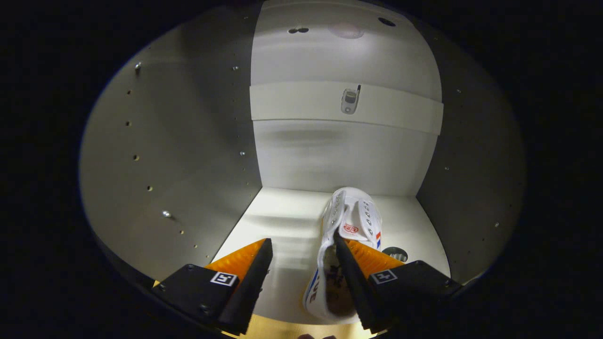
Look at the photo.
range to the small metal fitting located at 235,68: 149 mm
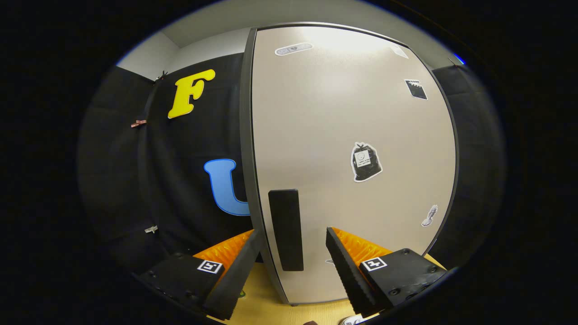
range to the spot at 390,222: 198 mm
